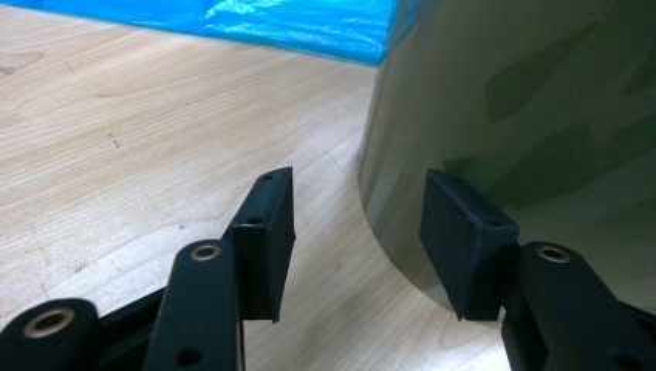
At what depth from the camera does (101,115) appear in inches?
7.82

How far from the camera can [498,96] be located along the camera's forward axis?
77 millimetres

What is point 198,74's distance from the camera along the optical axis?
0.222m

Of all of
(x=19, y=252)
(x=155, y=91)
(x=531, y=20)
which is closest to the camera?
(x=531, y=20)

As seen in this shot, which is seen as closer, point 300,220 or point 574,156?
point 574,156

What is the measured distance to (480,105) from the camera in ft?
0.266

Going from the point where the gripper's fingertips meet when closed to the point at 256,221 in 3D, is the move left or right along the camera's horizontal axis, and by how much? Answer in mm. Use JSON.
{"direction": "left", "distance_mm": 27}

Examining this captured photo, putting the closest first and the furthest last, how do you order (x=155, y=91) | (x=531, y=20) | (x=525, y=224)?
(x=531, y=20), (x=525, y=224), (x=155, y=91)

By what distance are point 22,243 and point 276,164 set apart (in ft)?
0.421

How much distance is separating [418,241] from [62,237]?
0.171m

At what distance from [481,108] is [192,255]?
75 millimetres

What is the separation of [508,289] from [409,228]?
0.245 feet

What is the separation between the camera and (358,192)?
196 mm

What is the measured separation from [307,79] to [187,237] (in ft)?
0.428

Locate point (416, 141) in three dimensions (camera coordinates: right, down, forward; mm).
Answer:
(28, -14, 106)

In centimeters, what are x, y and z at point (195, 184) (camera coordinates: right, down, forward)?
(-7.3, -0.1, 18.5)

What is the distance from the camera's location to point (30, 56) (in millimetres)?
212

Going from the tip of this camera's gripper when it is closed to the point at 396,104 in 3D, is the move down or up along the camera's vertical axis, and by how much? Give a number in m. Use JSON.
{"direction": "up", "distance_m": 0.039}

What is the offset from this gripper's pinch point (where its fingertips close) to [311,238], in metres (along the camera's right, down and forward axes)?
(-0.018, 0.021, 0.066)

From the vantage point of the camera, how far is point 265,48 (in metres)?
0.242

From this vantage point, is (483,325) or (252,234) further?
(483,325)

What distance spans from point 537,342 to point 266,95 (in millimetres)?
198

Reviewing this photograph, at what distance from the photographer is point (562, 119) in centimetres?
7.1

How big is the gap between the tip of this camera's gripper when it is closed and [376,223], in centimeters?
6.5

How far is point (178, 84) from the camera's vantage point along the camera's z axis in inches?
8.53

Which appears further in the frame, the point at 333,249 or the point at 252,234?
the point at 333,249

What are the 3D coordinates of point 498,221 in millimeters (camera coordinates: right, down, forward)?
(38, 8, 74)
